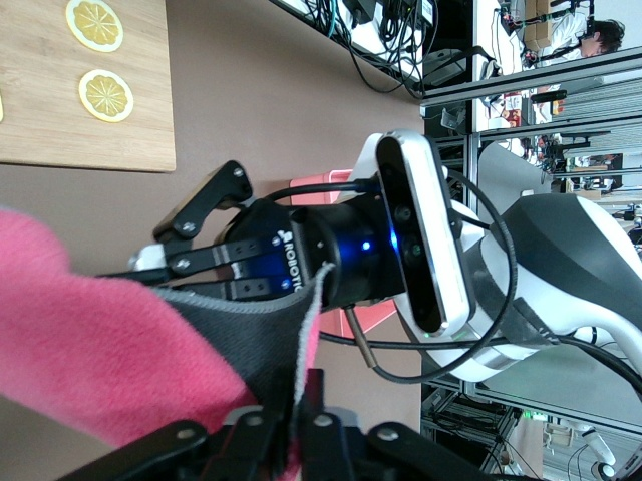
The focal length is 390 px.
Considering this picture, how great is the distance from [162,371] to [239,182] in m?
0.117

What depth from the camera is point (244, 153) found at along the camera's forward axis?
63.6 cm

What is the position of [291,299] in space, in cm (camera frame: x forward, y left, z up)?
(16.1, 1.4, -2.2)

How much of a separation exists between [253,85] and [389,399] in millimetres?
884

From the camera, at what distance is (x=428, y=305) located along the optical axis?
0.629 ft

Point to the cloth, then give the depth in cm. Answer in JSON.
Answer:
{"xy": [90, 352], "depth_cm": 14.4}

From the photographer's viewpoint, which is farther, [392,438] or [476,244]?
[476,244]

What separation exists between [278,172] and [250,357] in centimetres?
57.5

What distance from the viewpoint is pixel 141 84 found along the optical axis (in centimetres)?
47.8

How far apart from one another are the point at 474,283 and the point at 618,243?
8.6 centimetres

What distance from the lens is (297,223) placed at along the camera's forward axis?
21.3 centimetres

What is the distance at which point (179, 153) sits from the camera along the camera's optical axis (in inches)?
21.28

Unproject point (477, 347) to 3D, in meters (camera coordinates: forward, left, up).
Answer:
(0.241, -0.096, -0.064)

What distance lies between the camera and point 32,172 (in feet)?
1.322

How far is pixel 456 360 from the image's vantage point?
250 millimetres

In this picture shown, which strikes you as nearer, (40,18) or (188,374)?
(188,374)

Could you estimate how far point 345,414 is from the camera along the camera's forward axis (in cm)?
12.3
